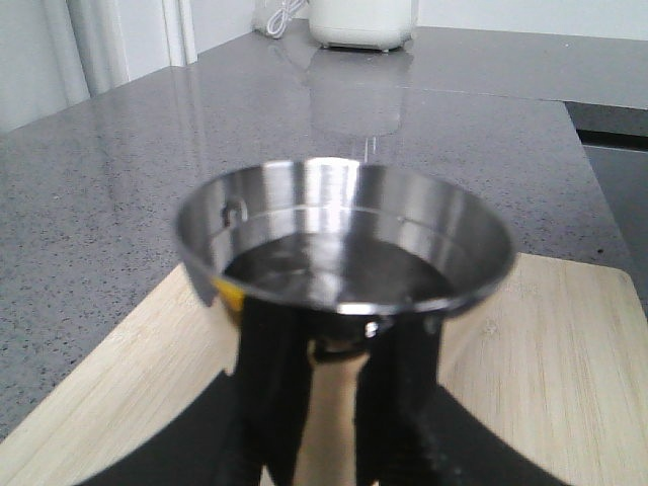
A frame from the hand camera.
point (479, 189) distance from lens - 46.8 cm
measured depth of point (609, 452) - 21.3 cm
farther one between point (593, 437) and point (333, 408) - point (593, 437)
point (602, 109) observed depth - 71.5 cm
